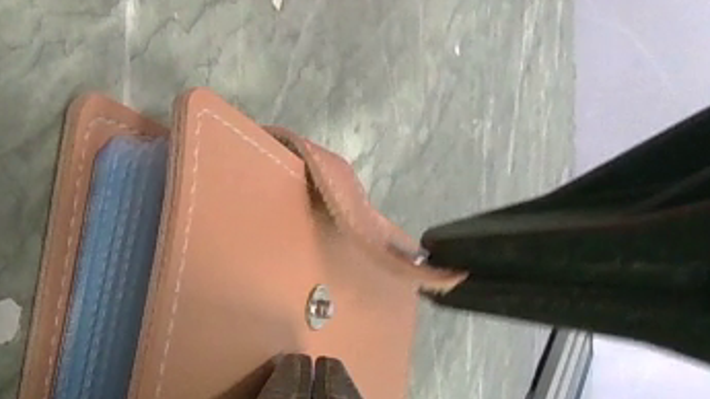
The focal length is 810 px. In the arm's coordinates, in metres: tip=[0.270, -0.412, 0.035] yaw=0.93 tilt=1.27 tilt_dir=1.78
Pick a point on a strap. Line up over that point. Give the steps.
Strap: at (332, 175)
Where the gripper would land: (208, 363)
Error right in the picture: about 0.004 m
Error up in the picture: about 0.037 m
Picture right, in the arm's axes = (cos(yaw), sin(yaw)) = (cos(0.93), sin(0.93)) = (0.598, 0.802)
Picture up, in the arm's axes = (-sin(yaw), cos(yaw)) = (-0.802, 0.598)
Move = error right * picture right + error up * picture up = 0.004 * (0.598, 0.802) + 0.037 * (-0.802, 0.598) = (-0.027, 0.025) m
New position = tip + move = (0.270, -0.412) + (-0.027, 0.025) = (0.243, -0.387) m
Length of the move = sqrt((-0.027)^2 + 0.025^2) = 0.037 m
Lined up already (within 0.02 m)? 0.037 >= 0.02, so no
